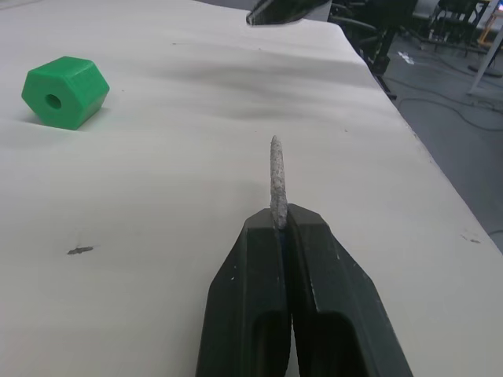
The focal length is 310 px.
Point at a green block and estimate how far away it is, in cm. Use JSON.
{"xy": [67, 89], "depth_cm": 14.8}
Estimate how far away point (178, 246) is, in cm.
11.0
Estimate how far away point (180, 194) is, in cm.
13.2
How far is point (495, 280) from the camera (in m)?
0.119
